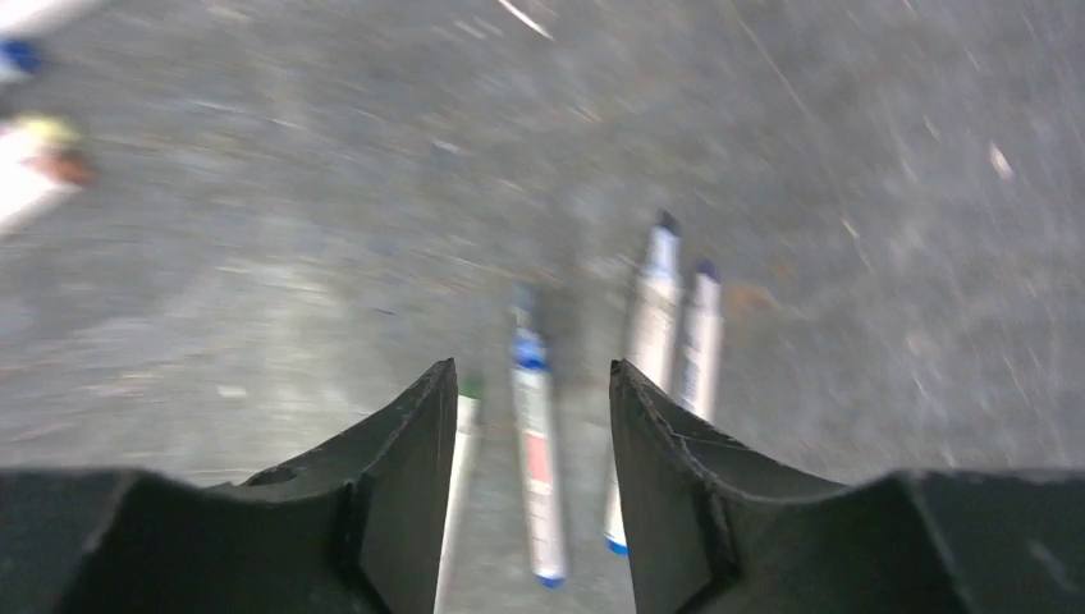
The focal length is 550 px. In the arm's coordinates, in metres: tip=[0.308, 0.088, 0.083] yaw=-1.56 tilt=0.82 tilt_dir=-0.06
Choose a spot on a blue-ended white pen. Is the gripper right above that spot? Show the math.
Blue-ended white pen: pixel (529, 348)
Spot straight below the gripper: (522, 337)
Error right in the picture ≈ 0.002 m
Error up in the picture ≈ -0.004 m
Picture right, in the arm's axes = (cos(yaw), sin(yaw)) = (cos(-1.56), sin(-1.56)) = (0.011, -1.000)
Picture up, in the arm's axes = (-sin(yaw), cos(yaw)) = (1.000, 0.011)
Move = error right × picture right + error up × picture up = 0.002 × (0.011, -1.000) + (-0.004) × (1.000, 0.011) = (-0.004, -0.002) m
New position = tip + move = (0.308, 0.088) + (-0.004, -0.002) = (0.304, 0.086) m
Distance to move = √((-0.004)² + (-0.002)²) = 0.004 m
Lined up (within 0.02 m)? 0.004 < 0.02, so yes
